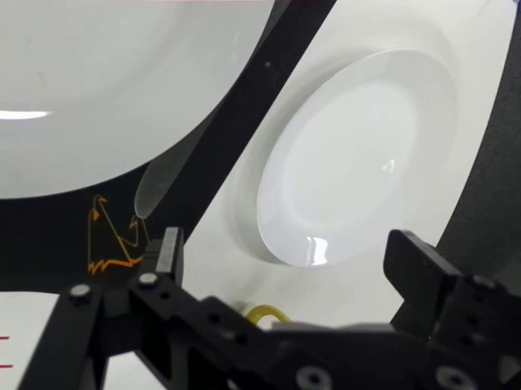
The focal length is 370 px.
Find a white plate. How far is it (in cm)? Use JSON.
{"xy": [361, 150], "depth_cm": 30.1}
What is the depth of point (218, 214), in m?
0.278
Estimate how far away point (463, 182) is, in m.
0.388
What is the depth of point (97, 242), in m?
0.247
